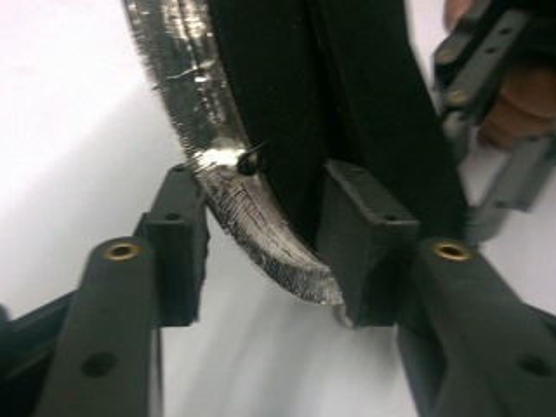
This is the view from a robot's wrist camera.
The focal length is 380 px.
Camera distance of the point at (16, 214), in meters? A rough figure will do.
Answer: 0.15 meters
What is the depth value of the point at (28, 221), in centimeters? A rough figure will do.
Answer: 15 centimeters
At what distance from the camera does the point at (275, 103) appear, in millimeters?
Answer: 94 millimeters
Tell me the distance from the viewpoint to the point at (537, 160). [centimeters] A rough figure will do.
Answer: 14 centimeters
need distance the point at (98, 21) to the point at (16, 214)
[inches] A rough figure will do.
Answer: 7 inches
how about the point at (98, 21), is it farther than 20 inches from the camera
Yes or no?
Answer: No
